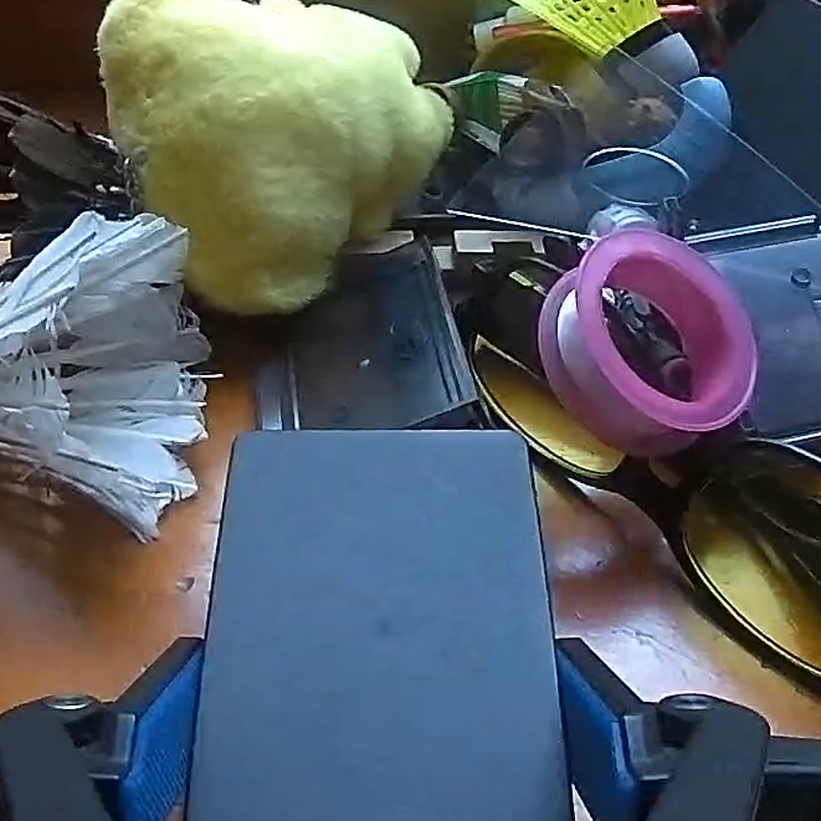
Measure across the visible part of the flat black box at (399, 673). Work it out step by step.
Real size ≈ 4.8 cm
Endpoints: (201, 673), (557, 673)
Size in pixels = 557 − 201 = 356 px
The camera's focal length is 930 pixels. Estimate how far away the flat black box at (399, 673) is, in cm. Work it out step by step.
Depth = focal length × real size / size in pixels = 930 × 4.8 / 356 = 12.5 cm
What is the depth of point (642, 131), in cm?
24.0
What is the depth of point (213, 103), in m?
0.203
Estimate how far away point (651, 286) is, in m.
0.181
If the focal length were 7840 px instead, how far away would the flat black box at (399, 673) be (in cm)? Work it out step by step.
Depth = focal length × real size / size in pixels = 7840 × 4.8 / 356 = 105.7 cm
